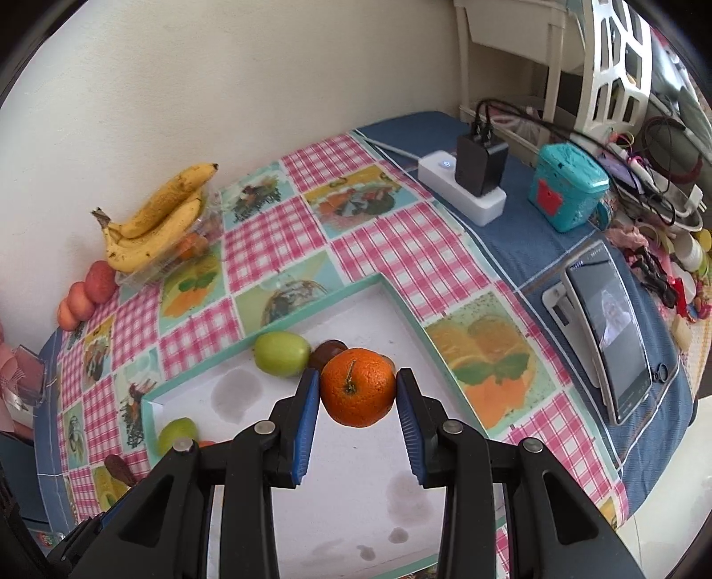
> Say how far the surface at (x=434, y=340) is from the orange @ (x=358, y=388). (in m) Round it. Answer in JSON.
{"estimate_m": 0.14}
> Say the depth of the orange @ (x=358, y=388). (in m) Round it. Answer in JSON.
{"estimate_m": 0.11}
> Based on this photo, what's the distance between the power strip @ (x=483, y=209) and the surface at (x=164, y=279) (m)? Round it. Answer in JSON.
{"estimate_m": 0.43}
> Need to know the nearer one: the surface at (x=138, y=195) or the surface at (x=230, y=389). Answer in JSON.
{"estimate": "surface at (x=230, y=389)"}
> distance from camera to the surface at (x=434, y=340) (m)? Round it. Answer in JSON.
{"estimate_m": 0.23}
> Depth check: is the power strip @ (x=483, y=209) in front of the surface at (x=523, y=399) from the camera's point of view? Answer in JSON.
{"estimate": false}
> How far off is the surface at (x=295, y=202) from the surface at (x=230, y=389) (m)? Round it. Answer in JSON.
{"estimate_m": 0.25}
